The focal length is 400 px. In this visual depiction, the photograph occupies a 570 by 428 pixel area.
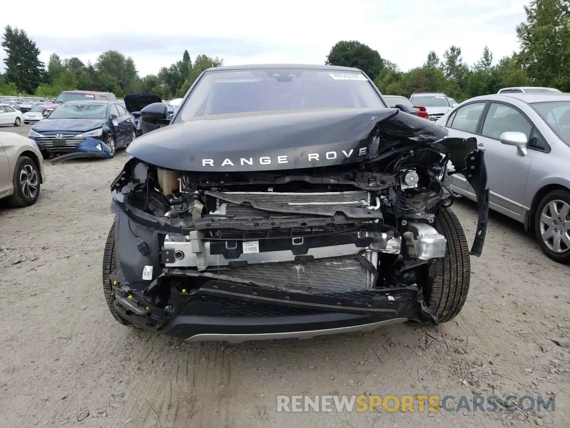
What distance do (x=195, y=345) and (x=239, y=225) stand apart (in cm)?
120

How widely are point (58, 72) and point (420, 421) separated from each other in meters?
93.2

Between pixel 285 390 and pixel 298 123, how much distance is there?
5.09ft

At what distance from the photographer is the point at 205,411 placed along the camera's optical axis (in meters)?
2.22

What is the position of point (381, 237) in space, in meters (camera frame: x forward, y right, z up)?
(2.22, 0.53, -0.13)

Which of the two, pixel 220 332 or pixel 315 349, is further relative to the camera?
pixel 315 349

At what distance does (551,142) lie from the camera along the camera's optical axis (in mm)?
4258

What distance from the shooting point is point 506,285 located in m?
3.62

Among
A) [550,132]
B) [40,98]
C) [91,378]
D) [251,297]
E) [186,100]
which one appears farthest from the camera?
[40,98]

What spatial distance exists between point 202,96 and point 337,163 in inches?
74.9

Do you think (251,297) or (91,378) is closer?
(251,297)

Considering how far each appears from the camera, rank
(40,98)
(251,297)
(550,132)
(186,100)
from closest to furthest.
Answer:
(251,297)
(186,100)
(550,132)
(40,98)

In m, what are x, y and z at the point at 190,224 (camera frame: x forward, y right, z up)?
(2.08, -0.48, -0.05)

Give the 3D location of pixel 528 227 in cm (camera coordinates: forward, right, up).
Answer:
(446, 269, -14)

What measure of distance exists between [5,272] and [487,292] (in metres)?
4.53

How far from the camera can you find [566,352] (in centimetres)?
268

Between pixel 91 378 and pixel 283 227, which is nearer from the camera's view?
pixel 283 227

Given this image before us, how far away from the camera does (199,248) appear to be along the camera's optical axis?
2061 millimetres

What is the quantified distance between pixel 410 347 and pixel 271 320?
3.92ft

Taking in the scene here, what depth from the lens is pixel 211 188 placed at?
2.22 m

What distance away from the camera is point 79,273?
389 cm

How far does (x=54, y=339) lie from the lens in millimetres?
2883

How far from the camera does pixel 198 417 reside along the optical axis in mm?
2180
